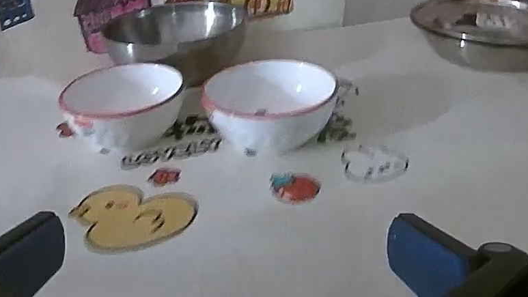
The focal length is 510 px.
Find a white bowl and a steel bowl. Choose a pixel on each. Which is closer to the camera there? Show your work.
White bowl: pixel (111, 121), depth: about 32.3 cm
Steel bowl: pixel (199, 47), depth: about 40.2 cm
Depths: 32.3 < 40.2
Closer to the camera: white bowl
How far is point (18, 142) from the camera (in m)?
0.372
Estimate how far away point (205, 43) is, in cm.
40.3
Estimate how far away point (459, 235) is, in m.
0.239
